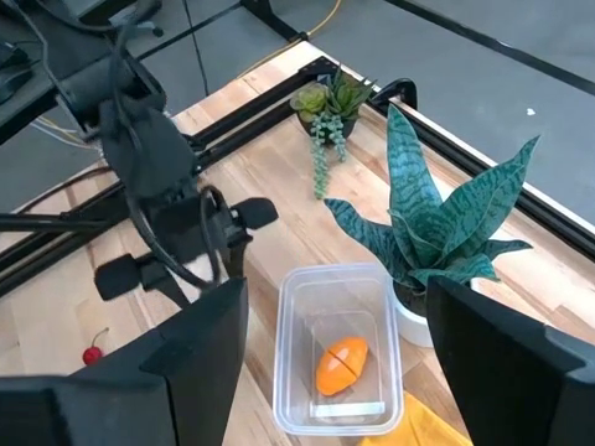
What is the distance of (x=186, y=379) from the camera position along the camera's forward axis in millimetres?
65

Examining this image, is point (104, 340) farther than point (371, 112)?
No

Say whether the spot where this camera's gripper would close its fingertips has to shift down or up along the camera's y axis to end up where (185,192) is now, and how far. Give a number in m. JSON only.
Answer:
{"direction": "up", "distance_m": 0.044}

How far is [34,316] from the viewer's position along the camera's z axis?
608mm

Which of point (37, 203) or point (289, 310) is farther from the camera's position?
point (37, 203)

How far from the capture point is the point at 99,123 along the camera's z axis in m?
0.325

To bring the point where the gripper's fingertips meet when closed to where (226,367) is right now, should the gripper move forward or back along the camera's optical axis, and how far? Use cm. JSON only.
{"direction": "back", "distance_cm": 2.3}

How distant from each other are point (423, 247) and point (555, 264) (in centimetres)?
24.3

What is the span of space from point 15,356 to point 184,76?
2.234 metres

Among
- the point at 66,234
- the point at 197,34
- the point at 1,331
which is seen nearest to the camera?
the point at 1,331

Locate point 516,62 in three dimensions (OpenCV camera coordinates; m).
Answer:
(1.081, -0.793, 1.952)

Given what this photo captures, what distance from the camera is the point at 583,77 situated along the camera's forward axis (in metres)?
1.799

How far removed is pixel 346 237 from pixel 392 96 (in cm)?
28.8

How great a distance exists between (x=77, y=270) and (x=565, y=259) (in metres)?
0.697

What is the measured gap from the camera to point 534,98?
5.879 feet

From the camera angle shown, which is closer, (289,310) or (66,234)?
(289,310)

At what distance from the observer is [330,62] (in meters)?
0.784

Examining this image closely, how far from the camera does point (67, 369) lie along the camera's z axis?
1.779ft

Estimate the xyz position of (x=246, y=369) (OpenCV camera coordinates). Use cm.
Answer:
(-6.2, 17.9, 49.0)

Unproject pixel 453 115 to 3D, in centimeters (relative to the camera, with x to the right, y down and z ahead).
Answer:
(71.9, -49.5, 183.8)

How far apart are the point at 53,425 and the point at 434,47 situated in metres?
2.461

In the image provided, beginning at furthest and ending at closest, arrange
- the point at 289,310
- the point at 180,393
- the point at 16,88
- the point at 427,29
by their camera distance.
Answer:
the point at 427,29 → the point at 16,88 → the point at 289,310 → the point at 180,393

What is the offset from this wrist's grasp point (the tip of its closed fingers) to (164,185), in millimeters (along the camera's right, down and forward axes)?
(-118, -49, 212)

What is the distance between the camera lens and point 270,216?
0.422 meters

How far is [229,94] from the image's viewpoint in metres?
0.821

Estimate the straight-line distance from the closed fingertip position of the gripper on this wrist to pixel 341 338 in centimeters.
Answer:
39.3

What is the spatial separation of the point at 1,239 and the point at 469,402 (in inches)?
32.90
